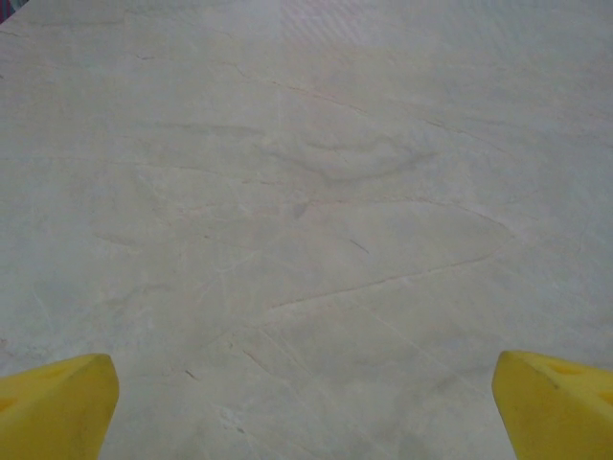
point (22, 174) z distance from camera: 20.1 cm
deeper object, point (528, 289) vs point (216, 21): point (216, 21)
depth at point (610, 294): 16.0 cm
